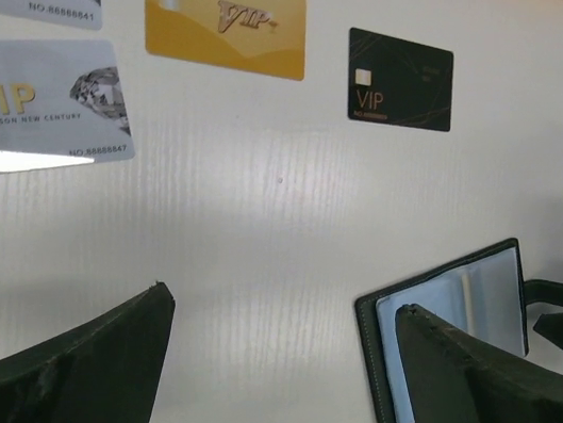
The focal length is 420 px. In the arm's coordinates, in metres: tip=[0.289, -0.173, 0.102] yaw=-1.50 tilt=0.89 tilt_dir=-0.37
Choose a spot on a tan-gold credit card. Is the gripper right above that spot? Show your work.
Tan-gold credit card: at (258, 36)
Going straight down, the gripper lands at: (213, 282)
Offset right in the image ≈ 0.025 m
Offset up in the image ≈ 0.132 m
Image right, in the arm's axes = (cos(yaw), sin(yaw)) = (cos(-1.50), sin(-1.50)) = (0.071, -0.997)
Image up, in the arm's axes = (-sin(yaw), cos(yaw)) = (0.997, 0.071)
Move = offset right * image right + offset up * image up = 0.025 * (0.071, -0.997) + 0.132 * (0.997, 0.071) = (0.133, -0.016) m
Goal = tip + move = (0.289, -0.173) + (0.133, -0.016) = (0.422, -0.189) m
Distance to move = sqrt(0.133^2 + (-0.016)^2) = 0.134 m
Lined up (within 0.02 m)? 0.134 >= 0.02, so no
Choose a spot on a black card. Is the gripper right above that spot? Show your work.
Black card: at (399, 79)
Going straight down, the gripper lands at: (213, 282)
Offset right in the image ≈ 0.122 m
Offset up in the image ≈ 0.124 m
Image right, in the arm's axes = (cos(yaw), sin(yaw)) = (cos(-1.50), sin(-1.50)) = (0.071, -0.997)
Image up, in the arm's axes = (-sin(yaw), cos(yaw)) = (0.997, 0.071)
Move = offset right * image right + offset up * image up = 0.122 * (0.071, -0.997) + 0.124 * (0.997, 0.071) = (0.132, -0.113) m
Goal = tip + move = (0.289, -0.173) + (0.132, -0.113) = (0.421, -0.286) m
Distance to move = sqrt(0.132^2 + (-0.113)^2) = 0.174 m
Lined up (within 0.02 m)? 0.174 >= 0.02, so no
